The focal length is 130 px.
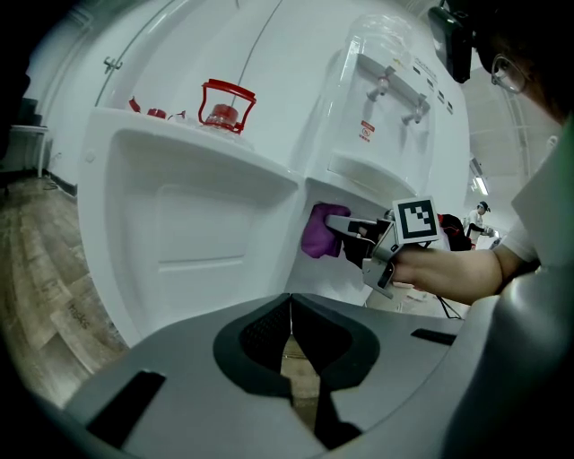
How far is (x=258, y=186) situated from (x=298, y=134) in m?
0.298

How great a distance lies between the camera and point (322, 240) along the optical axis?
10.18 inches

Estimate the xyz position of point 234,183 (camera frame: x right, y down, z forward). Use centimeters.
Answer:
(-7.4, -6.4, 17.8)

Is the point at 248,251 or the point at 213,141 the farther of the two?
the point at 248,251

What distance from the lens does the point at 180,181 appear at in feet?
0.421

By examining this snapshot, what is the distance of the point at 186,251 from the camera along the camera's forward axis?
6.44 inches

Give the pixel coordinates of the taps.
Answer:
(385,89)

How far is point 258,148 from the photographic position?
38.5 cm

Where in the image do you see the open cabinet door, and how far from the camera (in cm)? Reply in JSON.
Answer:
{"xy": [198, 225], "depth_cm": 16.5}

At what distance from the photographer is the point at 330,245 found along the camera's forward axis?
260 millimetres

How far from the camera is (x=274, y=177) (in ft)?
0.620

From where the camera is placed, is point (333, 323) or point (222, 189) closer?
point (333, 323)

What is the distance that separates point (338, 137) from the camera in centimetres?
21.5

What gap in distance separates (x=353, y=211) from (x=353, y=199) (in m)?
0.032

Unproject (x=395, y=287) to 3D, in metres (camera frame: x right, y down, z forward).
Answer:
(0.341, 0.184, 0.339)

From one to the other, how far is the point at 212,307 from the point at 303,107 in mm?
612

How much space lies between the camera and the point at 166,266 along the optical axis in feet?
0.478

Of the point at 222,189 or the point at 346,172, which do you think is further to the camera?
the point at 346,172

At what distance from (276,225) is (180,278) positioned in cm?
17.9
